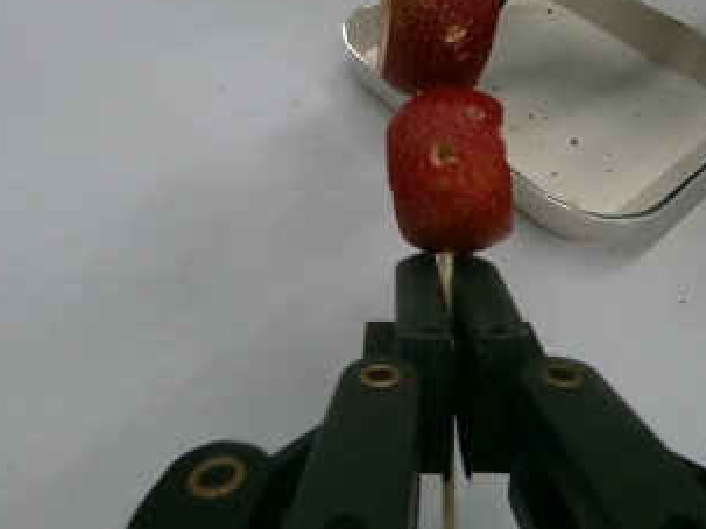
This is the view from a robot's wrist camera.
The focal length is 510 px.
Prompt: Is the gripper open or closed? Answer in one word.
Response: Closed

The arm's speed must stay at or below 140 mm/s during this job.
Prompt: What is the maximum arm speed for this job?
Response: The maximum arm speed is 140 mm/s.

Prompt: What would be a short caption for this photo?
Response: Robot gripper with skewered red pieces

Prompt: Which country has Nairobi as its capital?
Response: Kenya

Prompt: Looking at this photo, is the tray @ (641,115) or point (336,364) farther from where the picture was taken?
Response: I think the tray @ (641,115).

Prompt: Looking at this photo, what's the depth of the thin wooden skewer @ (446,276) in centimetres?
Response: Close to 8.9 centimeters.

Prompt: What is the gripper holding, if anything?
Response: A thin wooden skewer

